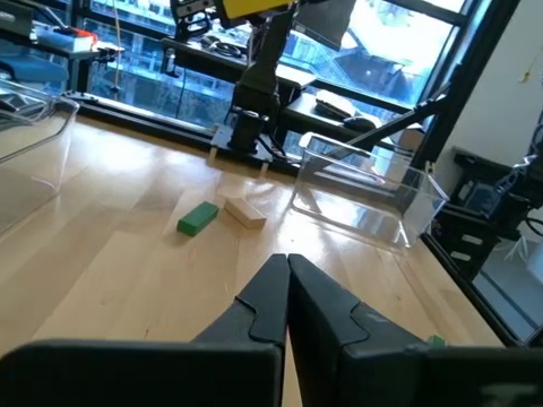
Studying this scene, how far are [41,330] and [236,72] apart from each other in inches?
40.39

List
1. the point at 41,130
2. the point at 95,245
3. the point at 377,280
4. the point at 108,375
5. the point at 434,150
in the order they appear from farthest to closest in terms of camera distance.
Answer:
the point at 434,150 > the point at 41,130 > the point at 377,280 > the point at 95,245 > the point at 108,375

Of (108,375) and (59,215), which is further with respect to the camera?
(59,215)

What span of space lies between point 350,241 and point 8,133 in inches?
21.81

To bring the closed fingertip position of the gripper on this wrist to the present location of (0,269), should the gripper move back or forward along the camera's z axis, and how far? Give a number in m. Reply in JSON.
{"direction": "forward", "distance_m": 0.191}

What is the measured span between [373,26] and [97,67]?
2.47 m

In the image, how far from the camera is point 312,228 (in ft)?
1.90

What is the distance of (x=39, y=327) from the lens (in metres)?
0.26

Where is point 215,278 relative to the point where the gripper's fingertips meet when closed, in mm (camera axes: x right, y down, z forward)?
(-65, 61, 279)

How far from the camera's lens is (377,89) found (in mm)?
3603

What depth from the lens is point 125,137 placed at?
68.8 centimetres

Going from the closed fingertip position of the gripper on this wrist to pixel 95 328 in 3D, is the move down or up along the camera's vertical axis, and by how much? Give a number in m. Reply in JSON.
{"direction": "down", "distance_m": 0.079}

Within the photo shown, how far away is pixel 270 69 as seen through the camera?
0.71 metres

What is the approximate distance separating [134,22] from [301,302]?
12.220ft

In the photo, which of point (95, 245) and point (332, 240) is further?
point (332, 240)

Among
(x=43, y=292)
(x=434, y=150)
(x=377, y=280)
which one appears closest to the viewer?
(x=43, y=292)

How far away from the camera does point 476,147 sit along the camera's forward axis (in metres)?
3.24

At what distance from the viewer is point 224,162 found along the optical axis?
726 millimetres

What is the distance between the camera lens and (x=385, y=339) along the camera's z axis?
2.35 inches

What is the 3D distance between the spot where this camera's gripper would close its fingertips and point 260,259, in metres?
0.34

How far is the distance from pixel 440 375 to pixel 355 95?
378.0 cm

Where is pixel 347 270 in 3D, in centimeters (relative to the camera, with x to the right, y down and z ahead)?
(10.2, 9.1, 49.7)

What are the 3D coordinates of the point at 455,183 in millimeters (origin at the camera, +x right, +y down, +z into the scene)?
(1752, -188, 3573)

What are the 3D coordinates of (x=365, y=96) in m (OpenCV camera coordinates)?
(0.906, -1.032, 3.584)

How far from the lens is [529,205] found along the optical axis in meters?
0.81

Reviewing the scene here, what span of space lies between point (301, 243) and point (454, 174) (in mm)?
3469

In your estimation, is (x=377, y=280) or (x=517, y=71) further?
(x=517, y=71)
